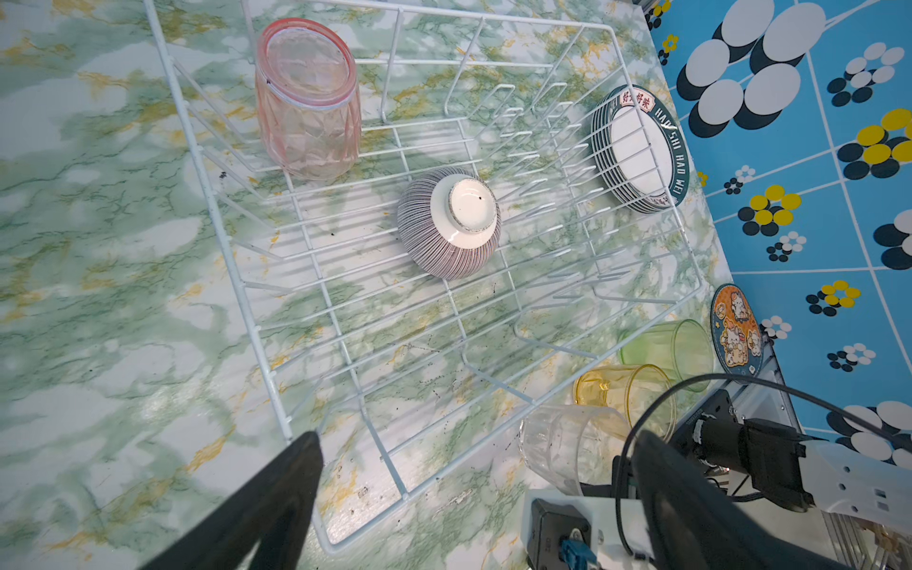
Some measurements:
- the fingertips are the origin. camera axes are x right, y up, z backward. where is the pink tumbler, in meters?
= (-0.114, 0.151, -0.123)
